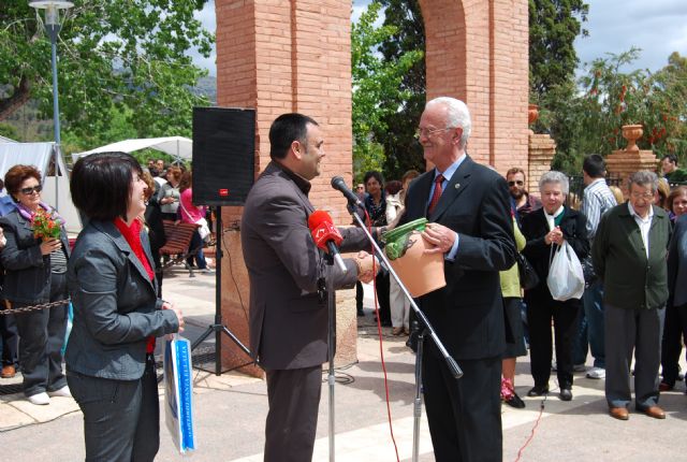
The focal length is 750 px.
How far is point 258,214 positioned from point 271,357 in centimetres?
76

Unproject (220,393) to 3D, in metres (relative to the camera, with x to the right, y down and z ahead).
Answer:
(-1.16, 1.54, 7.11)

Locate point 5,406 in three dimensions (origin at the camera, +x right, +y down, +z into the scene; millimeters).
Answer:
(-2987, 1553, 6641)

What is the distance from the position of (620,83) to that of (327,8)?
26051 mm

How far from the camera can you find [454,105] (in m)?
3.95

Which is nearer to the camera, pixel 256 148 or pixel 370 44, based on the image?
pixel 256 148

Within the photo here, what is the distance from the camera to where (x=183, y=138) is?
2209 cm

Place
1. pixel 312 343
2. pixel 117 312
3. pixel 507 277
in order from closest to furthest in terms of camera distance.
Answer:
pixel 117 312, pixel 312 343, pixel 507 277

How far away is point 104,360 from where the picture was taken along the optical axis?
3.33m

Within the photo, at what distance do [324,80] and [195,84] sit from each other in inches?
661

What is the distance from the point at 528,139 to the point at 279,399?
8.31m

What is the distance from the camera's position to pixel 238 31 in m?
7.57

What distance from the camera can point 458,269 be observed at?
3814 mm

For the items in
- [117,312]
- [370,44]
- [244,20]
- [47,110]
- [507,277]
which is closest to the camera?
[117,312]

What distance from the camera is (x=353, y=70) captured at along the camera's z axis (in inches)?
1086

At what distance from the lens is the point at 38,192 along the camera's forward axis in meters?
6.85

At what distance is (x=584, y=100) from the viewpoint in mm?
32969

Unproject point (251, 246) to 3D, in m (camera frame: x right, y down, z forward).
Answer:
(-0.50, 0.08, 4.07)

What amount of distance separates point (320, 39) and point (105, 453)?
18.0 feet

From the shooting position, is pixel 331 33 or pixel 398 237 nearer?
pixel 398 237

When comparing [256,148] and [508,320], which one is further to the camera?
[256,148]

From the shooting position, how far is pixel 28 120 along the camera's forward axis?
51.6m

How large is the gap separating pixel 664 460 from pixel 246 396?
3597 millimetres
